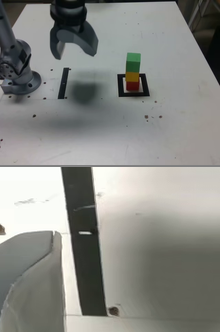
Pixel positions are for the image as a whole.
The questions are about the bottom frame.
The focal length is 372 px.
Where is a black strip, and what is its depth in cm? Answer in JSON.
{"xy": [81, 213], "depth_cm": 24.8}
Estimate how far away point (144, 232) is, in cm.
24.3
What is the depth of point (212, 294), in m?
0.25
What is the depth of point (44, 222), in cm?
25.8
